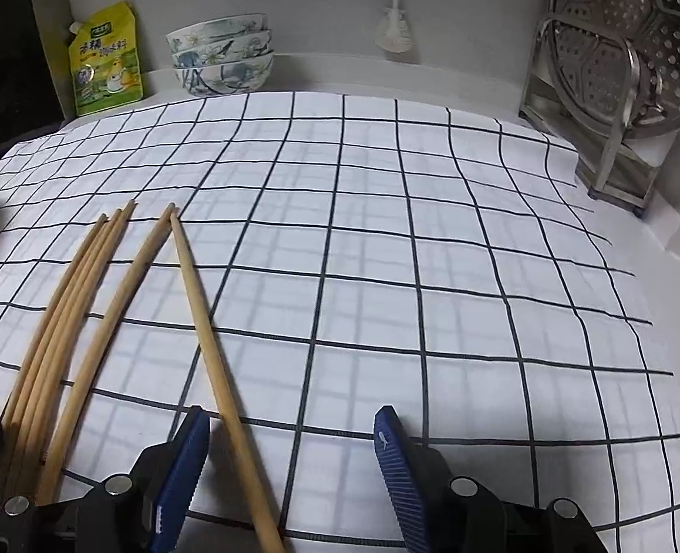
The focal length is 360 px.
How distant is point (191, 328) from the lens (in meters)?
0.15

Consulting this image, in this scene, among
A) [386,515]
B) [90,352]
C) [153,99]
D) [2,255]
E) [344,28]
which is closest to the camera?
[386,515]

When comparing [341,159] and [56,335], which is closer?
[56,335]

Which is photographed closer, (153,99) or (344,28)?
(344,28)

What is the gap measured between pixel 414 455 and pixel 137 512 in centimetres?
7.2

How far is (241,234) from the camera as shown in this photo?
196 mm

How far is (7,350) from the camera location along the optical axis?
0.13 metres

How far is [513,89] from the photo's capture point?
41.9 centimetres

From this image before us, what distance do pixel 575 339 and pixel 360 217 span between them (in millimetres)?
139

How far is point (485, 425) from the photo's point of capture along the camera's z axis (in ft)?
0.41

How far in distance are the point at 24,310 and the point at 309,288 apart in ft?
0.55

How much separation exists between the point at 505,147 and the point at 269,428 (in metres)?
0.30

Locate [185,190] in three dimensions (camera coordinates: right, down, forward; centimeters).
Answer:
(-10.4, -6.3, 23.0)

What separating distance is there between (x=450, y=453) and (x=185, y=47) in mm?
408

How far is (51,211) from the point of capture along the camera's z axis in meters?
0.22

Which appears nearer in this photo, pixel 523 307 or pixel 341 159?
pixel 523 307

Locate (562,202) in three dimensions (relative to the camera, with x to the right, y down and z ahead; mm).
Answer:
(185, -68, 255)

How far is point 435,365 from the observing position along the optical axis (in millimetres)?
143

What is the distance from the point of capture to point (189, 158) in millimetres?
266

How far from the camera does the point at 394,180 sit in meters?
0.25

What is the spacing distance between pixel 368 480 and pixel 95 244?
0.20 meters

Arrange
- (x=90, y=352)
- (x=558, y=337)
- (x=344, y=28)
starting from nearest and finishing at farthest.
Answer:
(x=90, y=352) → (x=558, y=337) → (x=344, y=28)

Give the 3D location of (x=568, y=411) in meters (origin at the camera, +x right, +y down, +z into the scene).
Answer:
(0.104, 0.054, 0.129)
